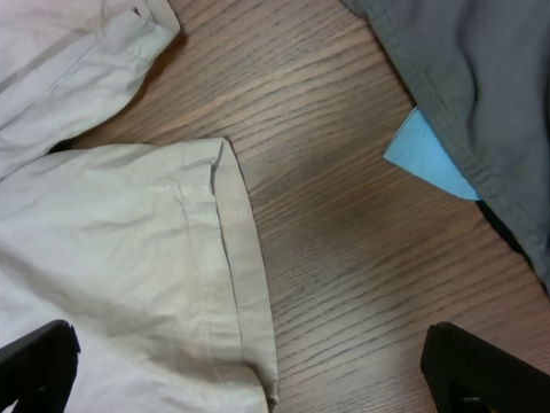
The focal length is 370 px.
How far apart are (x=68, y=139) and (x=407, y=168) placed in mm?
272

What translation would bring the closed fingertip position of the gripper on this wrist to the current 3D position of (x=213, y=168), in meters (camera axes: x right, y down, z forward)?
(-0.042, -0.065, 0.197)

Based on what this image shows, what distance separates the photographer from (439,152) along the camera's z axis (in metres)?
0.276

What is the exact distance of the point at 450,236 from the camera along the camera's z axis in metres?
0.289

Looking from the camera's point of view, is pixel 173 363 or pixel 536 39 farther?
pixel 173 363

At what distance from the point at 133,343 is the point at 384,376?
0.721 feet

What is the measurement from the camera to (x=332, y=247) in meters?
0.297

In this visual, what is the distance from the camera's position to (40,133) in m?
0.298

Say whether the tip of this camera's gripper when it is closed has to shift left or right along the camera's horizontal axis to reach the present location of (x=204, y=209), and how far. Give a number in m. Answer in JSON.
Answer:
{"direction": "left", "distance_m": 0.051}

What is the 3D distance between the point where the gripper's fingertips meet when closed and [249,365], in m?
0.251

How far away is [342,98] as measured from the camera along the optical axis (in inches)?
10.86

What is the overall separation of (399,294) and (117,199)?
242 mm

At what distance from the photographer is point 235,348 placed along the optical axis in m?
0.320

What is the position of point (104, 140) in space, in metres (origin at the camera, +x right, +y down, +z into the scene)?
(-0.139, -0.054, 0.295)

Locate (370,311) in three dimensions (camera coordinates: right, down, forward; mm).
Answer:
(77, 84, 305)

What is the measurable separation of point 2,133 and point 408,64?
0.328 meters

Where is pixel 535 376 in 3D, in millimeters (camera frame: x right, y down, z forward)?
(45, 30, 67)

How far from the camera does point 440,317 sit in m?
0.301

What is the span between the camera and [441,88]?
257 millimetres

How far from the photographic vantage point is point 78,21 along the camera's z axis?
0.914 feet

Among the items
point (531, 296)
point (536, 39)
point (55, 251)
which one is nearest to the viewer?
point (536, 39)

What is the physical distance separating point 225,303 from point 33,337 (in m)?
0.244

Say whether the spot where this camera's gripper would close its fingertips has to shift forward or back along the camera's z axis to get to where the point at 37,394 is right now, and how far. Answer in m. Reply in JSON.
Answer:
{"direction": "back", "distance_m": 0.018}

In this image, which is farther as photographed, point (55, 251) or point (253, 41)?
point (55, 251)

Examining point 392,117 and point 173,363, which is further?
point 173,363

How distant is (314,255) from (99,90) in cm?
21.7

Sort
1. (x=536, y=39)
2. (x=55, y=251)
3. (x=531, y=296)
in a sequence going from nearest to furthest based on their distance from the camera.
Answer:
(x=536, y=39) < (x=531, y=296) < (x=55, y=251)
